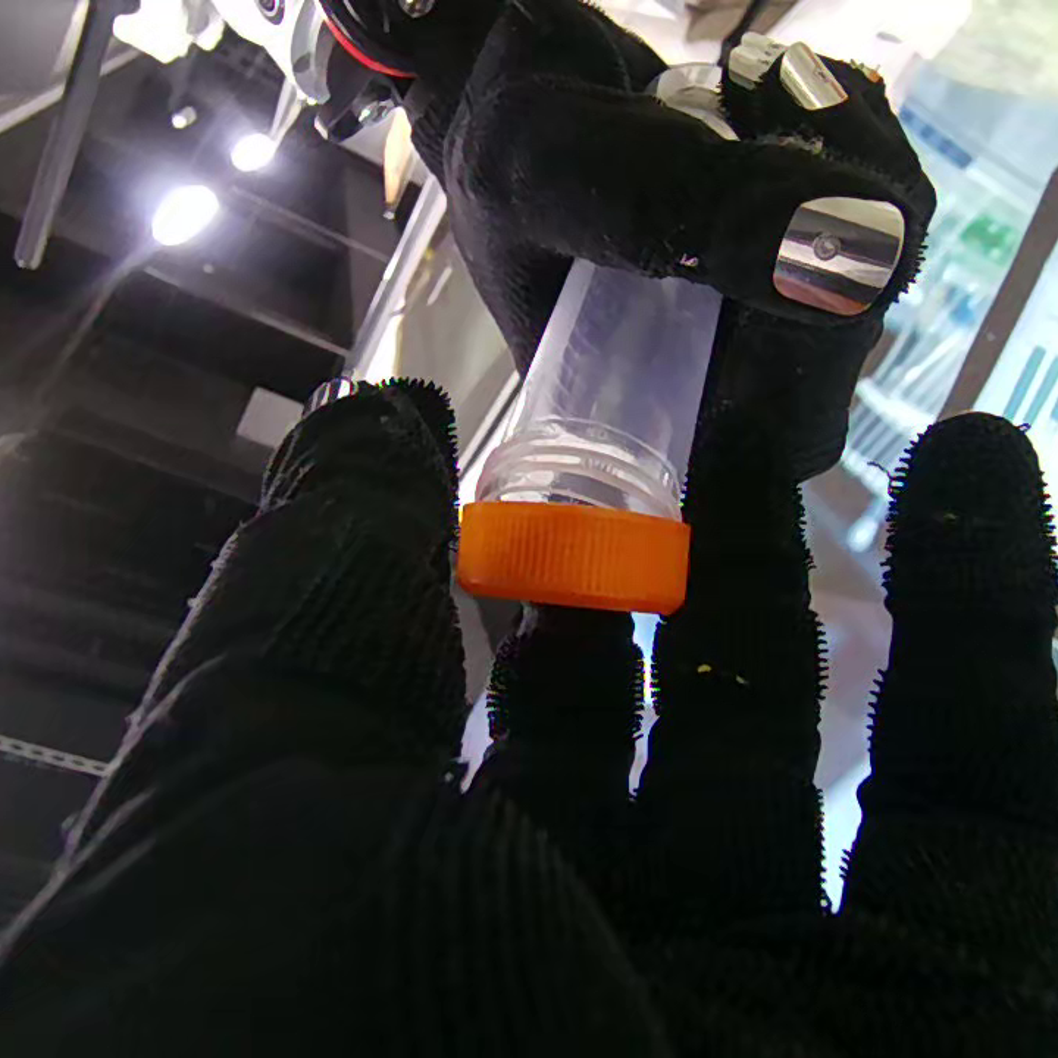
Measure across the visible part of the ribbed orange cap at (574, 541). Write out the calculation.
Real size: about 1.5 cm
Endpoints: (568, 606), (578, 506)
Apparent size = sqrt((578 - 568)^2 + (606 - 506)^2) = 100 px
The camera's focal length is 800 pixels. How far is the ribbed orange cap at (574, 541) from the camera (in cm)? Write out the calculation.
Distance from the camera = focal length * real size / apparent size = 800 * 1.5 / 100 = 12.0 cm
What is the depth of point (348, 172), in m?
4.53
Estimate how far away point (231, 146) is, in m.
4.46
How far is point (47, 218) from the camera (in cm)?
115.4
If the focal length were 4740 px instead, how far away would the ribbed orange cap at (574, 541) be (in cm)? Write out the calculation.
Distance from the camera = focal length * real size / apparent size = 4740 * 1.5 / 100 = 71.1 cm
